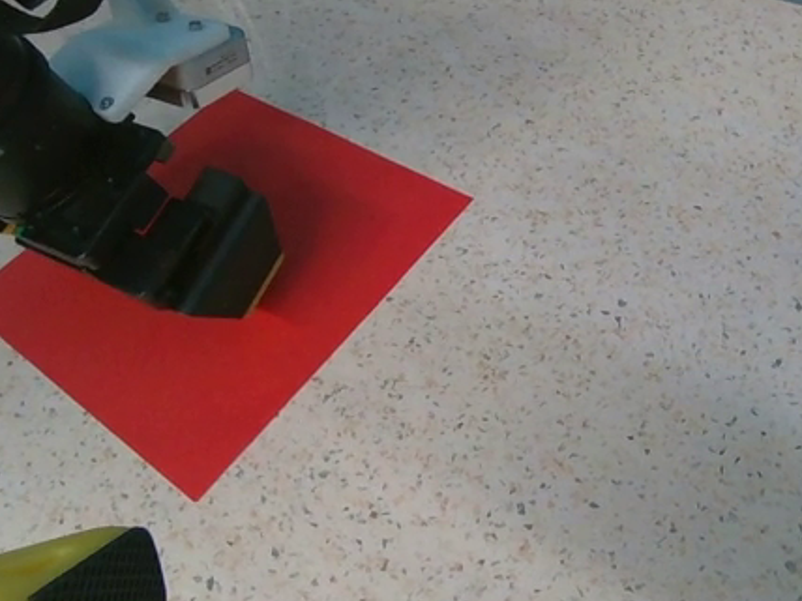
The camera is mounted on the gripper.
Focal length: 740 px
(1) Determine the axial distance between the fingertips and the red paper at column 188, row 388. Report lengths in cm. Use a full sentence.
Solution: Counting only the direction the gripper points, the red paper is ahead of the jaw tips by 21.4 centimetres.
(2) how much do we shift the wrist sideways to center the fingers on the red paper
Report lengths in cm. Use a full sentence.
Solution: I need to move sideways to line up with the red paper, and the move is 14.7 centimetres to the left.
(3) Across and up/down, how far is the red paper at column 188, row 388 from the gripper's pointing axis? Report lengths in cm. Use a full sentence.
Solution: The in-plane displacement from the gripper axis to the red paper at column 188, row 388 amounts to 14.7 centimetres to the left and 11.7 centimetres down.
